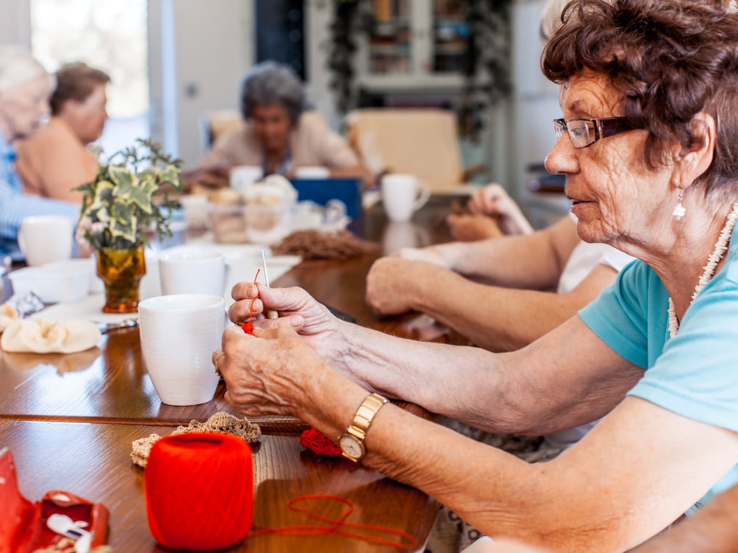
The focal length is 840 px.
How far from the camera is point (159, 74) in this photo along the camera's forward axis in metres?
6.15

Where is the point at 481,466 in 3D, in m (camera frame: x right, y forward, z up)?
(0.11, 0.82, -0.18)

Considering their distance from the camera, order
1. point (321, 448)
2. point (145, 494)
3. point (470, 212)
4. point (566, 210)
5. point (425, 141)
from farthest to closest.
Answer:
point (425, 141), point (566, 210), point (470, 212), point (321, 448), point (145, 494)

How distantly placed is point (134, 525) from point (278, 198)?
152 centimetres

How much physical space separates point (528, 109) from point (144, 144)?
5.36m

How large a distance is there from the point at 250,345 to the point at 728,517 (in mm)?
504

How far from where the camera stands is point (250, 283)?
1.05 m

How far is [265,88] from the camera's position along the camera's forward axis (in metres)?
3.98

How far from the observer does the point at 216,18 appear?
6.41 m

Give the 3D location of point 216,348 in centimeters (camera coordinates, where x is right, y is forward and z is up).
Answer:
(-19, 103, -9)

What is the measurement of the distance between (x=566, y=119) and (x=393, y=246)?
46.7 inches

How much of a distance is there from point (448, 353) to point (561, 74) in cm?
39

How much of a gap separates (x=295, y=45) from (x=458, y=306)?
5.74 meters

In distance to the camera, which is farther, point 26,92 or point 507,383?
point 26,92

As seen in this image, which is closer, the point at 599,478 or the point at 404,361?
the point at 599,478

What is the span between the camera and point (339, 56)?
6.62 m

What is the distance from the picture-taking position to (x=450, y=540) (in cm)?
145

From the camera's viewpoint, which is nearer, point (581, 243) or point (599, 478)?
point (599, 478)

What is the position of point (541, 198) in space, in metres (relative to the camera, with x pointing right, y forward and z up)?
(1.17, 5.76, 0.53)

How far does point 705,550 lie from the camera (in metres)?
0.69

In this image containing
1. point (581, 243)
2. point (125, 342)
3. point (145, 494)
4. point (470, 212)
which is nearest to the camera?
point (145, 494)

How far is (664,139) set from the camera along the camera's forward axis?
3.03 ft

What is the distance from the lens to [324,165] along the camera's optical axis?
13.6 ft
